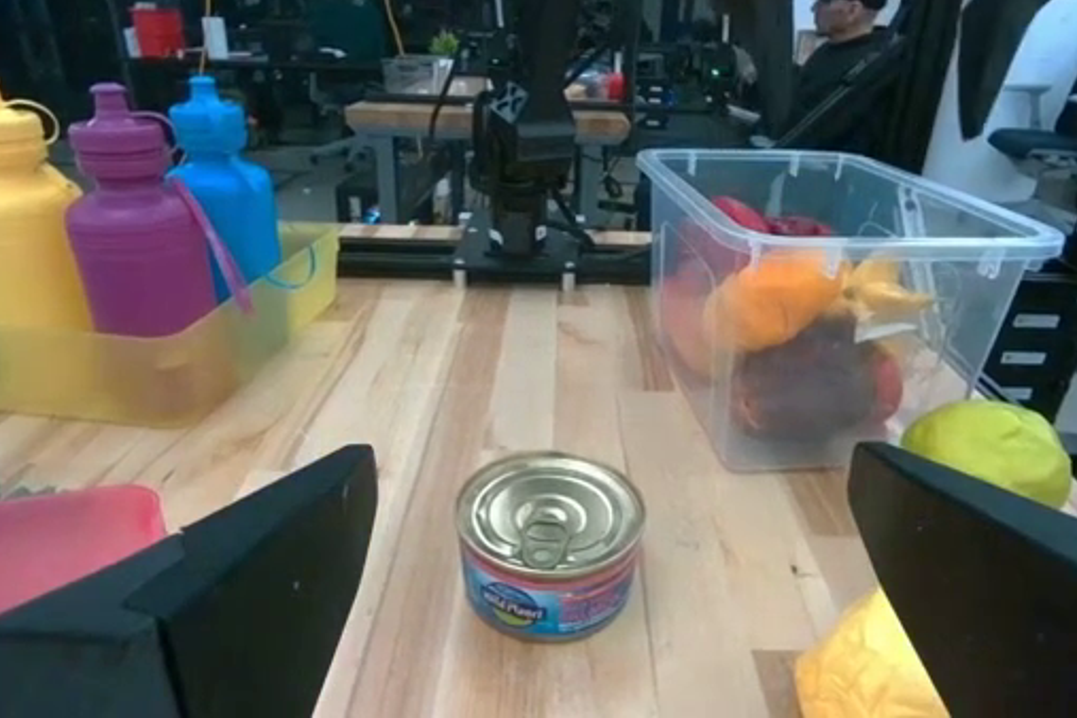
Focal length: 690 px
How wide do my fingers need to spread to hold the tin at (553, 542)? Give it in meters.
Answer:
0.077 metres.
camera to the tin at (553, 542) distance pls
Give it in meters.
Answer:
0.298 metres.
